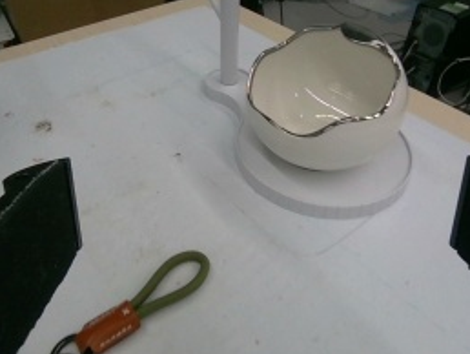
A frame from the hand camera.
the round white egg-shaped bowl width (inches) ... 4.9
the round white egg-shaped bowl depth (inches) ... 14.7
